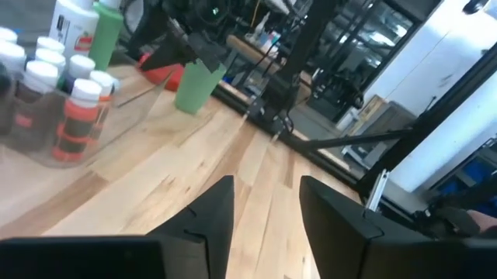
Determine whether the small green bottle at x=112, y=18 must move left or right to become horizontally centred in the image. right
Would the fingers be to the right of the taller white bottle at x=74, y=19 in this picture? yes
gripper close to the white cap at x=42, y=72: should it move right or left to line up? left
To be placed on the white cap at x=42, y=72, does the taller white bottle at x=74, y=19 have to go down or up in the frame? down
